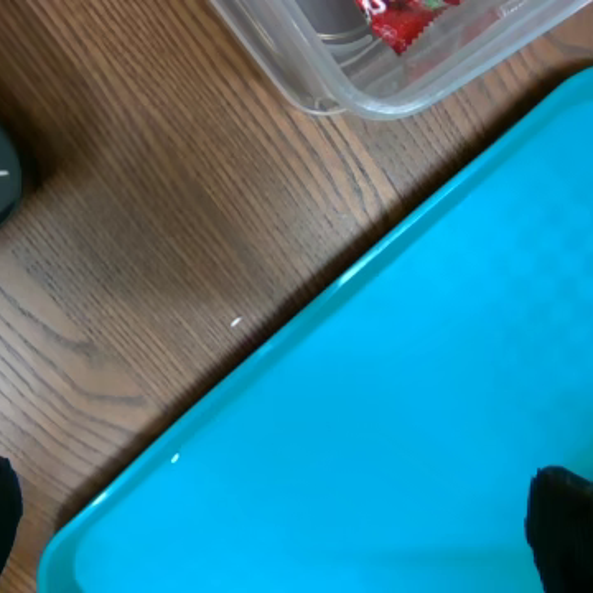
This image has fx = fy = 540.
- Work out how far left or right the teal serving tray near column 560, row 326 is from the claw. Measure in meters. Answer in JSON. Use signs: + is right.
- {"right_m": 0.150}
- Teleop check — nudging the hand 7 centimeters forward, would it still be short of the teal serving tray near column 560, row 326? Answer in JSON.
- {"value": true}
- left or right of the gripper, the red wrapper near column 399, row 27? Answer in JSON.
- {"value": "right"}
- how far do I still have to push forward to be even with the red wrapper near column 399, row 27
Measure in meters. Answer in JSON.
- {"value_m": 0.152}
